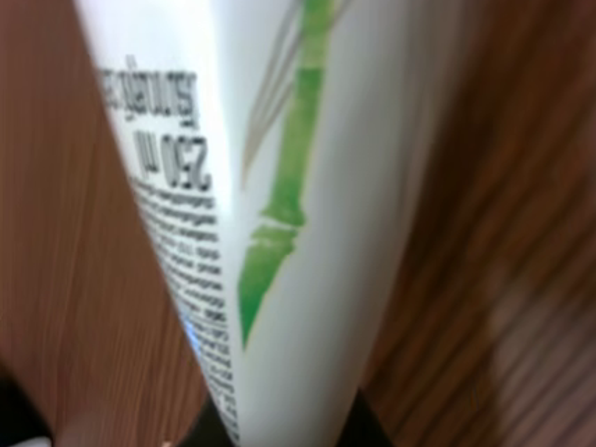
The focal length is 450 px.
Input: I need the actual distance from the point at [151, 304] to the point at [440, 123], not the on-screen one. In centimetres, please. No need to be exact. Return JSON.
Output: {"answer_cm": 20}
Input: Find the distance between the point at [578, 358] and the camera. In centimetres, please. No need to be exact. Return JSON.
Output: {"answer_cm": 14}
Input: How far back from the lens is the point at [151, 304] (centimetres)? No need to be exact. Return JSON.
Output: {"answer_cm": 27}
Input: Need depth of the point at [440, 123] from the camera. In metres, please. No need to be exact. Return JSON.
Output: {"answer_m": 0.15}
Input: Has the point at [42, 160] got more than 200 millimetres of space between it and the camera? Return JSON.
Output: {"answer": true}
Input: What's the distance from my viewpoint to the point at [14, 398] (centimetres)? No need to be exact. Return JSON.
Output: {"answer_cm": 42}
